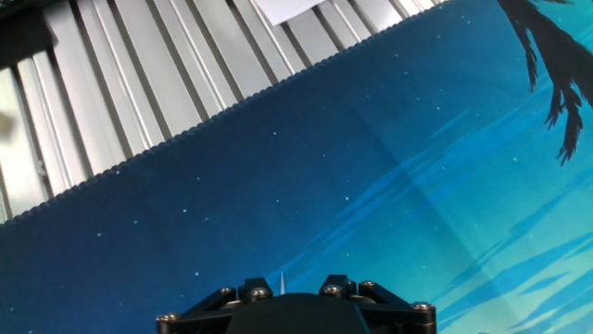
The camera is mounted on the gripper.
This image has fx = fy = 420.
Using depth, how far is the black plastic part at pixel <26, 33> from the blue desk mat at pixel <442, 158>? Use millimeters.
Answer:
469
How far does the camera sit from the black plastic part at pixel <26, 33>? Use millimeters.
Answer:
468
